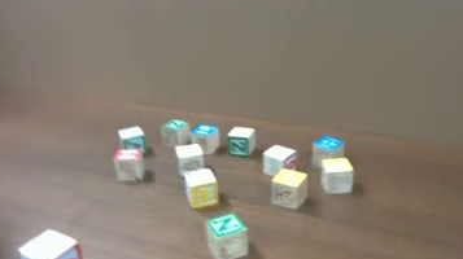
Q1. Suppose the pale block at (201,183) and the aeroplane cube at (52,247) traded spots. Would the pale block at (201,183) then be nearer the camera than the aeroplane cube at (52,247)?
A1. yes

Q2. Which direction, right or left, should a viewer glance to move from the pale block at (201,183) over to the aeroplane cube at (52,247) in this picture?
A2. left

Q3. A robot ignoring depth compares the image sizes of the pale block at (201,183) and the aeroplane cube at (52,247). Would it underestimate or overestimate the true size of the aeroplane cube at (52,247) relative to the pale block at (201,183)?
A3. overestimate

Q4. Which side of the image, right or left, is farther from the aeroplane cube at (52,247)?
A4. right

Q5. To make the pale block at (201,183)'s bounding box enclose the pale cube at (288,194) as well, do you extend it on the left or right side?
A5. right

